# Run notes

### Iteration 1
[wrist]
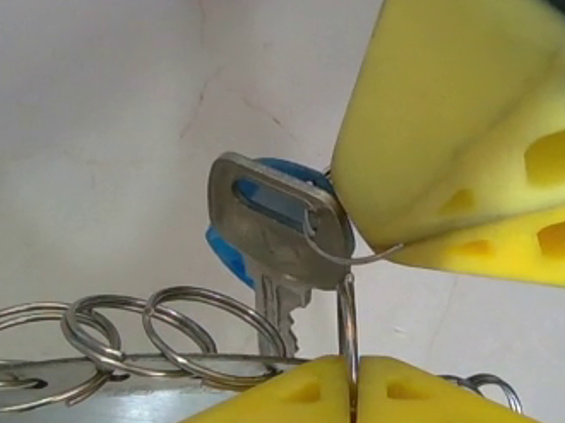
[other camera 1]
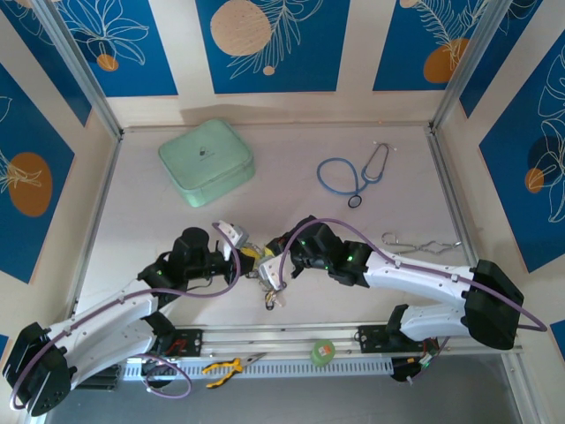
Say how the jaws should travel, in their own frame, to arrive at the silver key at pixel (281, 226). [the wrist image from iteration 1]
12 millimeters left, 14 millimeters up, 21 millimeters forward

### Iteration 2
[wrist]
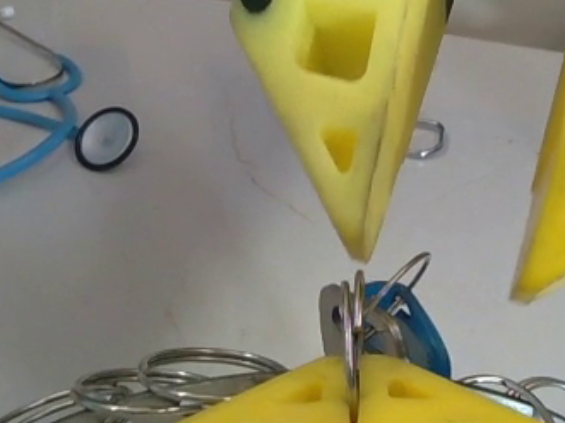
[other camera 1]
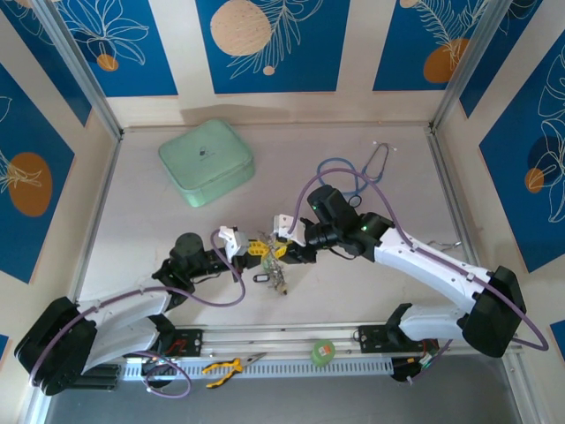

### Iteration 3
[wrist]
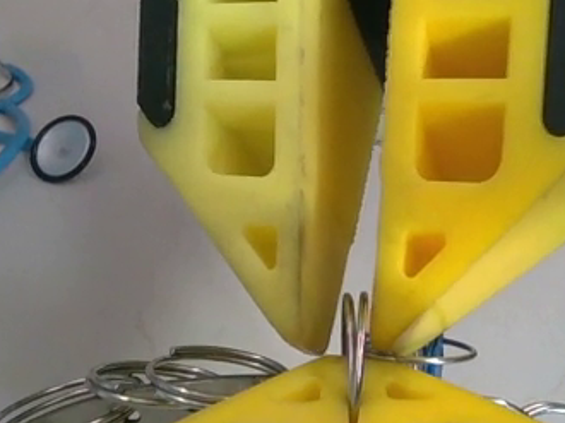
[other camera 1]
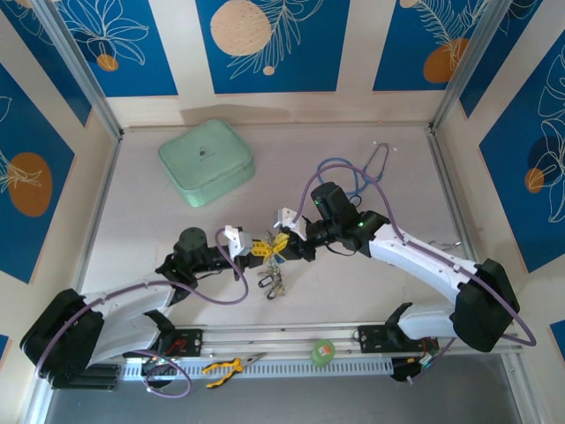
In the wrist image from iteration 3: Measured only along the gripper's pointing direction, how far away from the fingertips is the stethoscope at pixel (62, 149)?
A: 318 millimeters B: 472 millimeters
A
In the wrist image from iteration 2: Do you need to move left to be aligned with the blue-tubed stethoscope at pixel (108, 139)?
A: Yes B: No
A
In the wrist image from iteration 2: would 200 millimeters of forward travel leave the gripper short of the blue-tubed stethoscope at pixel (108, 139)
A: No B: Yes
B
